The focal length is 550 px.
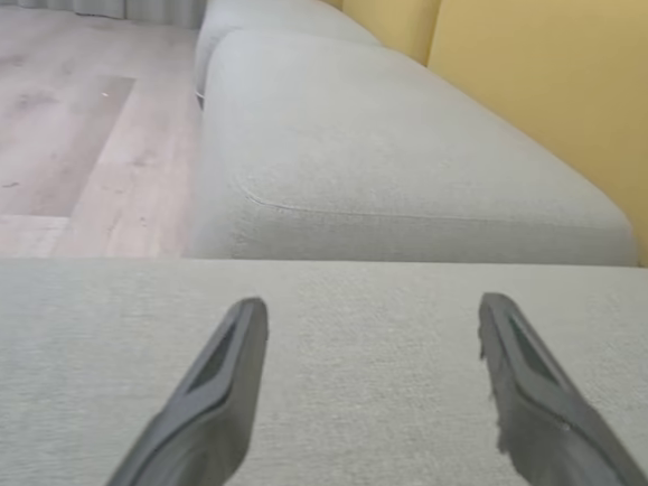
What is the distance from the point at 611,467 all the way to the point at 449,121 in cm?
87.6

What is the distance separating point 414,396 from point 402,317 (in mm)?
77

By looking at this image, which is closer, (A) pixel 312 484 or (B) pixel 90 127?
(A) pixel 312 484

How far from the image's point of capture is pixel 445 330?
1.112 feet

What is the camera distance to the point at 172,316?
328 millimetres

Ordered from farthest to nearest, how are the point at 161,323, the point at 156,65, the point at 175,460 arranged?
the point at 156,65
the point at 161,323
the point at 175,460

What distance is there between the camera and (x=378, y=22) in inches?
80.57

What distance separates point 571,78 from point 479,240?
0.496 m

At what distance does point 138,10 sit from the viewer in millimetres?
3463

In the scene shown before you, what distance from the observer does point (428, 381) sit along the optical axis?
0.290m

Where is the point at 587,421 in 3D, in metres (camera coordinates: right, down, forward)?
(0.036, 0.024, 0.071)

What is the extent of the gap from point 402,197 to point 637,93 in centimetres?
44.4

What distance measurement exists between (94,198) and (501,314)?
1.308 m

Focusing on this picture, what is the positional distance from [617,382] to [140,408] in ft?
0.861

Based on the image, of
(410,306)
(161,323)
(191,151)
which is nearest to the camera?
(161,323)

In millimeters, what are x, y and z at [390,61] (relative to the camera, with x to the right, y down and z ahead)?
(161, -442, 1337)

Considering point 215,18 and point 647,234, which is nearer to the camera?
point 647,234

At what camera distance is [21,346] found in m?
0.288

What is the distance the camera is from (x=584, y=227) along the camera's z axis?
0.674 m

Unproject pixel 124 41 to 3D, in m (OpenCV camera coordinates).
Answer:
(-1.001, -1.014, 2.872)

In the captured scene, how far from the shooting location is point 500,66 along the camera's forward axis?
1.187m

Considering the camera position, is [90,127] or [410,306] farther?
[90,127]

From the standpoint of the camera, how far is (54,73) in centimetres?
214.1
